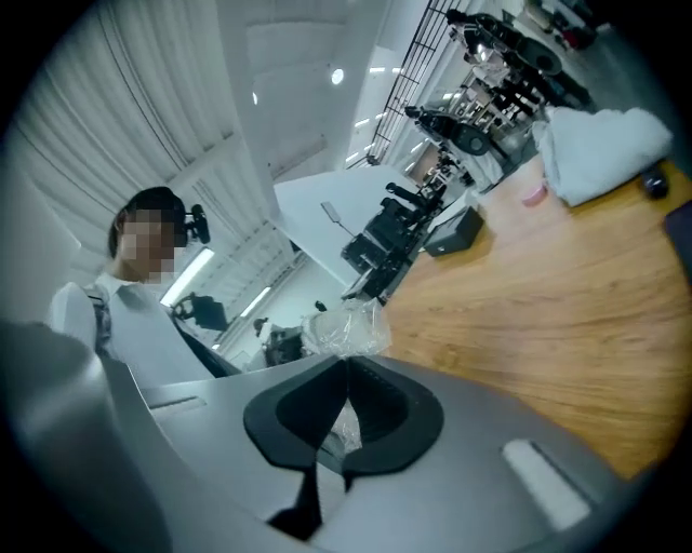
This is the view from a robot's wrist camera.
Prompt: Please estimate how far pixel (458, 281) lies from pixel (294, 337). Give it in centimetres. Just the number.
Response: 52

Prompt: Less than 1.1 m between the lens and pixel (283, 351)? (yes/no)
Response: yes

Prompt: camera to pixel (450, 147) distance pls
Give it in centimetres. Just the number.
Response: 151

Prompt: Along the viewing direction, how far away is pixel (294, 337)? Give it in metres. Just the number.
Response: 0.48

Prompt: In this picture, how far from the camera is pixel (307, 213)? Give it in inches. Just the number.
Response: 118

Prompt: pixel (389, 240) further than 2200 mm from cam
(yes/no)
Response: yes

